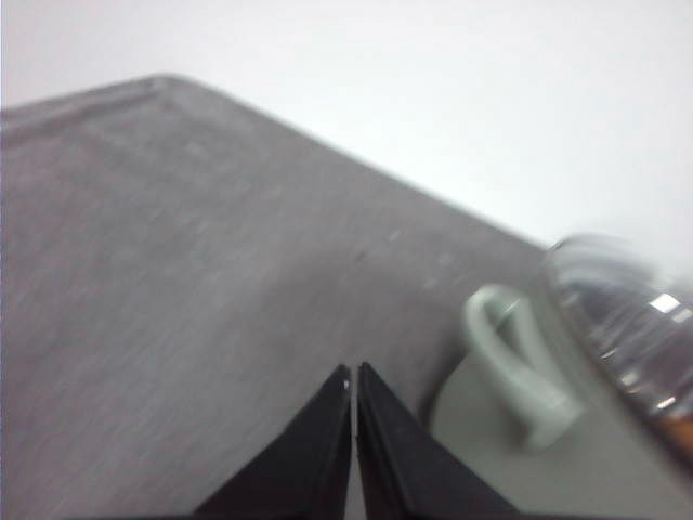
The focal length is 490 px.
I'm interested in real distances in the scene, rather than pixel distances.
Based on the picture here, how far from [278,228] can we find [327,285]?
3.44 inches

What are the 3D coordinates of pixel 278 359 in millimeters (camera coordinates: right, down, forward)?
(-54, 67, 328)

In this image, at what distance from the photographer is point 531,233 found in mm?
756

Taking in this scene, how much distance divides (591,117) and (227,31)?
50.5 centimetres

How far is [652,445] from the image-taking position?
0.171 metres

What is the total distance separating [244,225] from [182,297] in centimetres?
12.7

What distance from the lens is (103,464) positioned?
0.226 m

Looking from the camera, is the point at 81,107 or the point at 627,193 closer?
the point at 81,107

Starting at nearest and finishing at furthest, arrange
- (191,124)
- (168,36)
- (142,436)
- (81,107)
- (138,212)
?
(142,436) → (138,212) → (81,107) → (191,124) → (168,36)

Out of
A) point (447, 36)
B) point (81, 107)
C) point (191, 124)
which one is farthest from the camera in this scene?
point (447, 36)

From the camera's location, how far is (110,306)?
30.6 cm

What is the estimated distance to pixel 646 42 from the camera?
0.618 meters

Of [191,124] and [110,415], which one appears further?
[191,124]

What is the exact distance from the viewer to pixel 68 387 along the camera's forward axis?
250 millimetres

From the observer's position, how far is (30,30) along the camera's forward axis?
2.240 feet

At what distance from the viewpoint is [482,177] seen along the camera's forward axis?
28.40 inches

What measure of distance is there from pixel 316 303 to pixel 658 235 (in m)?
0.581

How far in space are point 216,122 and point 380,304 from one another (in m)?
0.357

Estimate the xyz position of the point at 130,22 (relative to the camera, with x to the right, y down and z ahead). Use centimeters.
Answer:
(-31.7, -32.7, 68.1)

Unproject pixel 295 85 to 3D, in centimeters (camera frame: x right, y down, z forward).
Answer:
(-9.3, -24.7, 69.9)

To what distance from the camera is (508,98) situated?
0.665m

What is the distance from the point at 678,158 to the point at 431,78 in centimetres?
35.2

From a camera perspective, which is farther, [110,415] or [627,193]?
[627,193]
